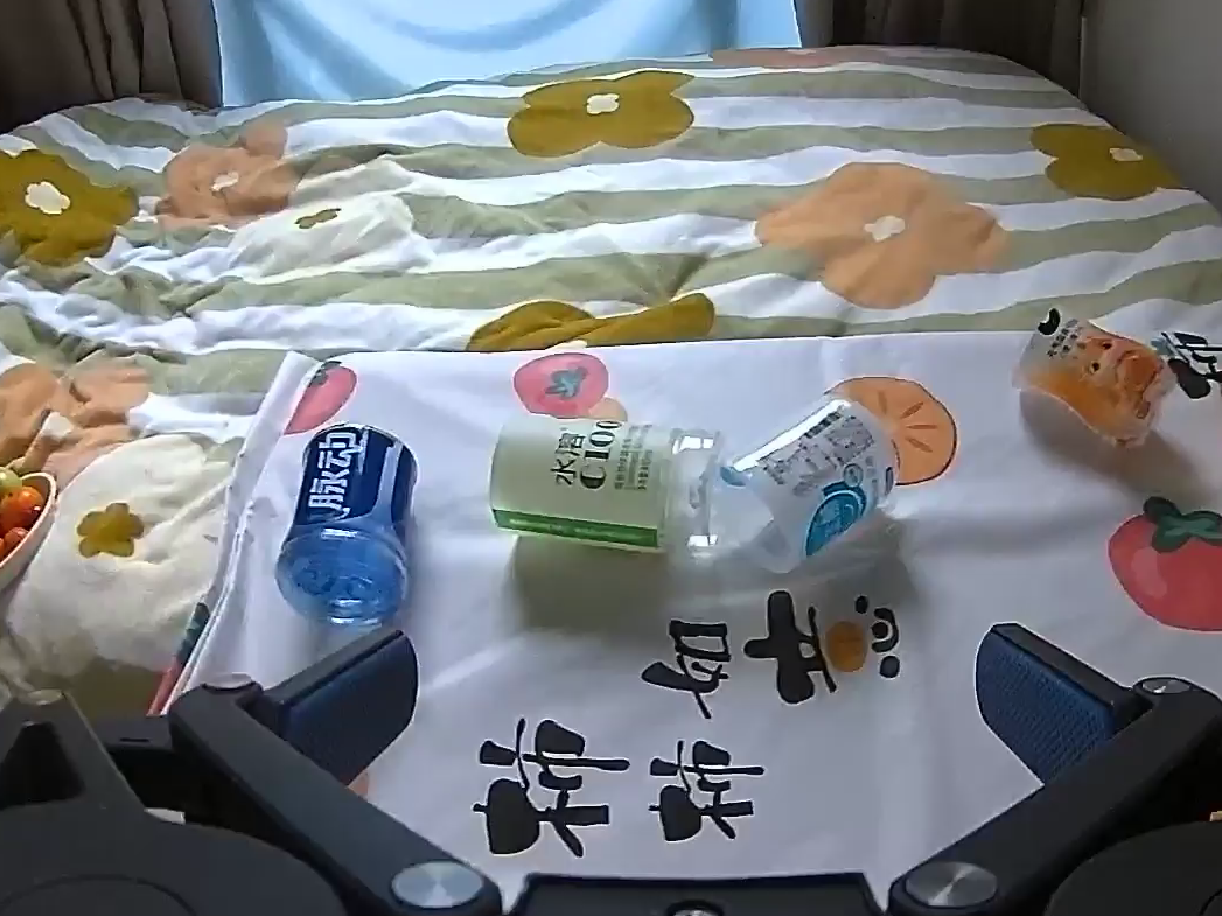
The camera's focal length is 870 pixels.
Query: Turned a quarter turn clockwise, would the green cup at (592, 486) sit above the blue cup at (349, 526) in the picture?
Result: no
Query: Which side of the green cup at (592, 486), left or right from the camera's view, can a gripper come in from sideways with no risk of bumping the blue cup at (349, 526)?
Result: right
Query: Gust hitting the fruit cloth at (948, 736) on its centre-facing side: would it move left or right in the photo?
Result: right
